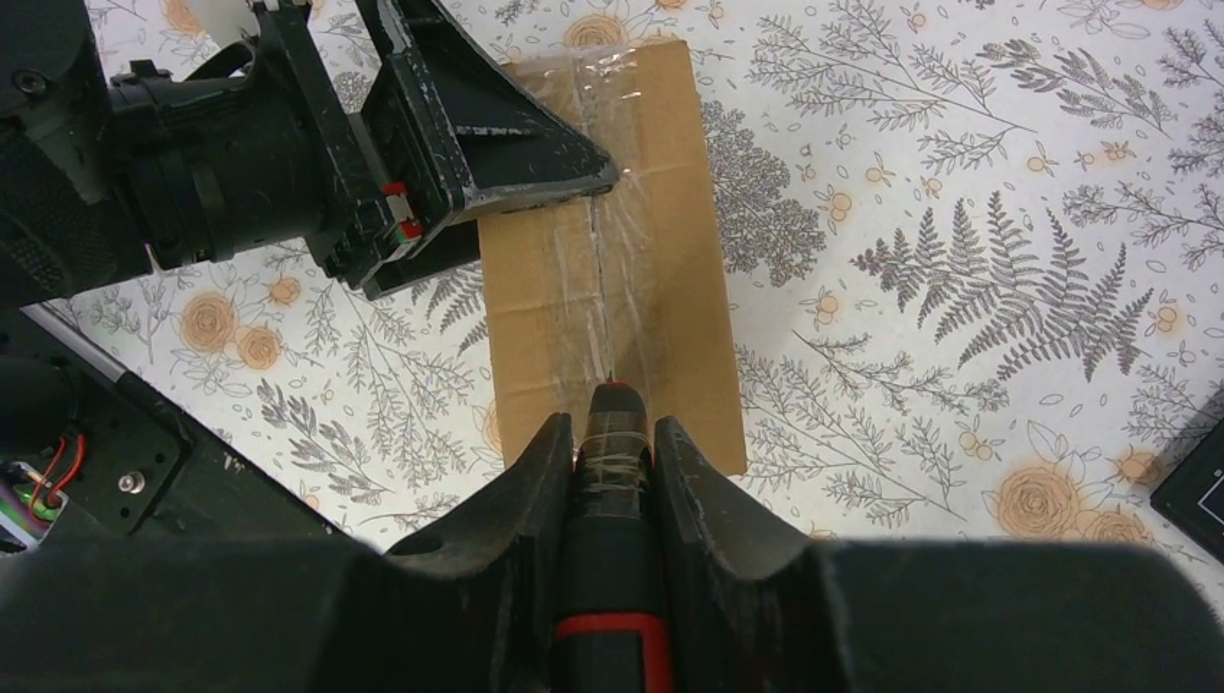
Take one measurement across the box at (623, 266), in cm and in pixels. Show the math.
Real span ≈ 9.5 cm
Endpoints: (486, 284), (721, 255)
Apparent span = √((721 − 486)² + (284 − 255)²) = 237 px
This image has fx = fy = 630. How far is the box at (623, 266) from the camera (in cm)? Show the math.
Depth = focal length × real span / apparent span = 630 × 9.5 / 237 = 25.3 cm
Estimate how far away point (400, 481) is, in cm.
37.5
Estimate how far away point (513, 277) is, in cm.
25.2
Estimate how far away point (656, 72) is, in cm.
25.5
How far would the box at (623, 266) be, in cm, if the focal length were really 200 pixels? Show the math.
Depth = focal length × real span / apparent span = 200 × 9.5 / 237 = 8.0 cm
